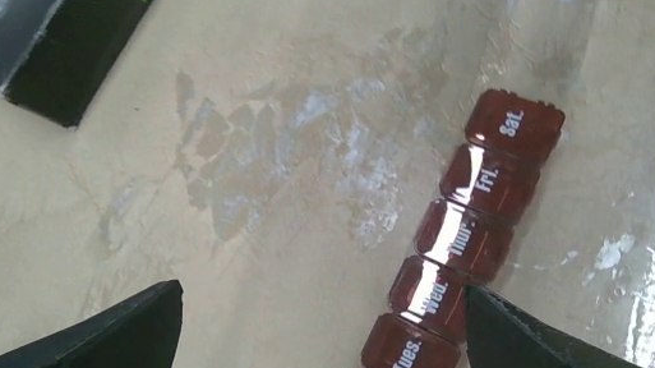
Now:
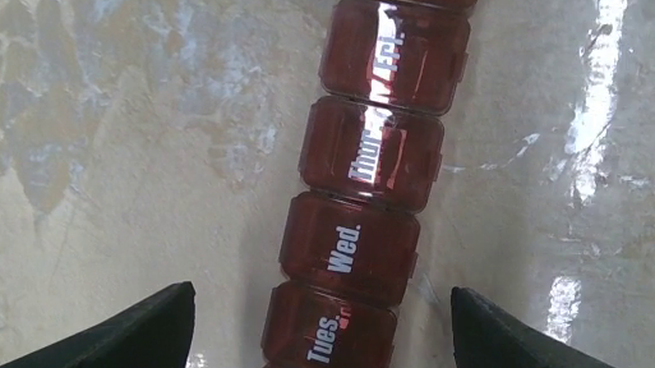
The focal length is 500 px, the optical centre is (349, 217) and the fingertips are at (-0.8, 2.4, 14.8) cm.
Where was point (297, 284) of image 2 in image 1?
[396, 315]
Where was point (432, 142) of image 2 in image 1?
[504, 240]
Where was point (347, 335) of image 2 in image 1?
[424, 357]
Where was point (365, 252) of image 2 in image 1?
[447, 303]
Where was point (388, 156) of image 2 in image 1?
[474, 244]
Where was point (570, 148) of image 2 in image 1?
[598, 265]
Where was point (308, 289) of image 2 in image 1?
[403, 320]
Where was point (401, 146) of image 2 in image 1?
[484, 239]
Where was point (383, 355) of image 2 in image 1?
out of view
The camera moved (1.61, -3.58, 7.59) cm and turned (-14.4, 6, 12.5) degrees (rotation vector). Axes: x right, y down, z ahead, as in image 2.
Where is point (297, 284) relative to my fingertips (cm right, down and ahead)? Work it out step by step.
Same point in image 1: (396, 315)
Lens distortion: small
Without the rotation = (396, 315) rotated by (14.4, -6, -12.5) degrees = (349, 182)
Shift in y = 182 - 284 = -102 px
Pixels from centre = 182 - 217 = -35 px
Depth = (focal length · move down - pixels from centre · move ahead) / shift = (500 · (-3.58) - (-35) · 7.59) / (-102) = (-1790 - (-265.65)) / (-102) = -1524.35 / (-102) = 14.9 cm
Right of the camera = (x - centre x) · depth / focal length = (297 - 349) · 14.9 / 500 = -1.5 cm
Down from the camera = (y - centre y) · depth / focal length = (284 - 217) · 14.9 / 500 = 2.0 cm
Offset = (right, down, depth) - fingertips = (-1.5, 2.0, 14.9) - (-0.8, 2.4, 14.8) = (-0.7, -0.4, 0.1) cm
Between the fingers? yes
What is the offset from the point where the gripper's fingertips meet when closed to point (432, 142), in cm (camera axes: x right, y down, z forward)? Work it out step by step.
Same point in image 1: (504, 240)
Lens distortion: small
Without the rotation = (504, 240) rotated by (14.4, -6, -12.5) degrees = (439, 86)
Shift in y = 86 - 142 = -56 px
Pixels from centre = 86 - 217 = -131 px
Depth = (focal length · move down - pixels from centre · move ahead) / shift = (500 · (-3.58) - (-131) · 7.59) / (-56) = (-1790 - (-994.29)) / (-56) = -795.71 / (-56) = 14.2 cm
Right of the camera = (x - centre x) · depth / focal length = (432 - 349) · 14.2 / 500 = 2.4 cm
Down from the camera = (y - centre y) · depth / focal length = (142 - 217) · 14.2 / 500 = -2.1 cm
Offset = (right, down, depth) - fingertips = (2.4, -2.1, 14.2) - (-0.8, 2.4, 14.8) = (3.2, -4.5, -0.6) cm
Between the fingers? no
